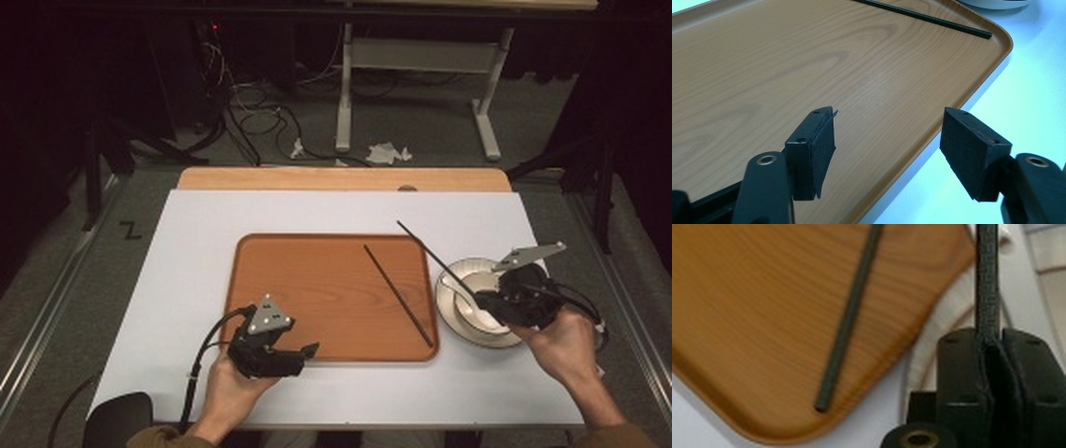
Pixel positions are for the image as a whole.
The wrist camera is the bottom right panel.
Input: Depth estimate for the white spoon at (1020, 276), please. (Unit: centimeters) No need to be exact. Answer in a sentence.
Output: The white spoon at (1020, 276) is at a depth of 14cm.
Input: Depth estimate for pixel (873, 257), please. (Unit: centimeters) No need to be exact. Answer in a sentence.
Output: Pixel (873, 257) is at a depth of 24cm.
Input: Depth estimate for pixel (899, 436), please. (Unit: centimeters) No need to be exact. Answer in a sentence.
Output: Pixel (899, 436) is at a depth of 7cm.
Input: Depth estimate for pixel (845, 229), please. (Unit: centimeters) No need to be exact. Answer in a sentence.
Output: Pixel (845, 229) is at a depth of 24cm.
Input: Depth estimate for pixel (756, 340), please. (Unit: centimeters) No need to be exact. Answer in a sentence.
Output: Pixel (756, 340) is at a depth of 23cm.
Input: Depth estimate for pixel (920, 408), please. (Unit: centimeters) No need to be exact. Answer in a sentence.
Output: Pixel (920, 408) is at a depth of 9cm.
